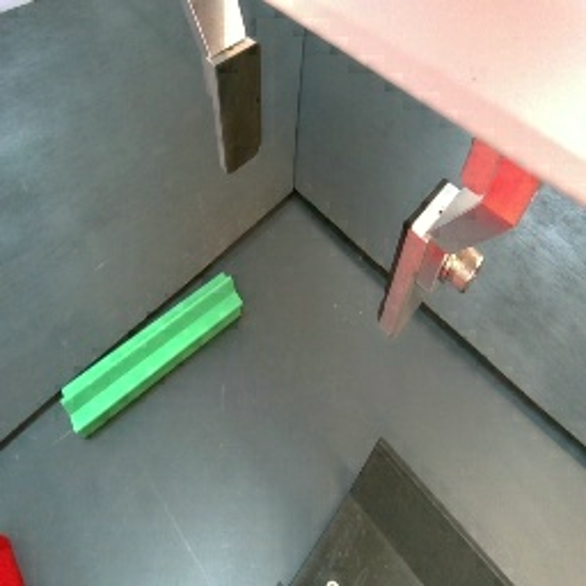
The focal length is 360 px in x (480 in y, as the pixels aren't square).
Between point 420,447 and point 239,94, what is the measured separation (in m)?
0.24

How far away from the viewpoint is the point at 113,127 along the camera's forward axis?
309 mm

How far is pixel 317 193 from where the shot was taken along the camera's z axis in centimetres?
39.7

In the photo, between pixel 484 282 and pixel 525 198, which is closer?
pixel 525 198

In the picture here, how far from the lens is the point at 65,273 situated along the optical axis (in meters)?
0.29

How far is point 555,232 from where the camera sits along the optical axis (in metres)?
0.29

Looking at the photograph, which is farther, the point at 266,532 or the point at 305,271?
the point at 305,271

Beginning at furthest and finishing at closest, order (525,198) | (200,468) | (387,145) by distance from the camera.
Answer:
(387,145) → (200,468) → (525,198)

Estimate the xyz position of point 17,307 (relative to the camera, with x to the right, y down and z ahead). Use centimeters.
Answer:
(-21.1, 0.7, 27.9)

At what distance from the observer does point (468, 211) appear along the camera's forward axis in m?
0.10

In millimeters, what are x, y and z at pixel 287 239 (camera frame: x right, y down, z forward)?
(1, -46, 387)

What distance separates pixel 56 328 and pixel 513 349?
0.38m

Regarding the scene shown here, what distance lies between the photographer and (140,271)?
1.068 ft

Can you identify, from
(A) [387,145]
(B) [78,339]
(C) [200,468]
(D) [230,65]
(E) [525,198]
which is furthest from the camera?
(A) [387,145]

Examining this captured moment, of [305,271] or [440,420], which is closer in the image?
[440,420]

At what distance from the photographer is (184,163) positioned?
343 mm

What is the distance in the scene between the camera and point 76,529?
25.5 cm

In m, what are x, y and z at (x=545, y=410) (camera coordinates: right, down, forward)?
(0.211, 0.070, 0.288)

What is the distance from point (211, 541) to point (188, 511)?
0.078 feet

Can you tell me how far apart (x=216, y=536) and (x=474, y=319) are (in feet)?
0.83

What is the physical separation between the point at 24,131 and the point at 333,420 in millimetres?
299

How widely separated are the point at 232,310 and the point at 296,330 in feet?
0.20

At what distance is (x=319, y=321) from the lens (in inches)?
13.31
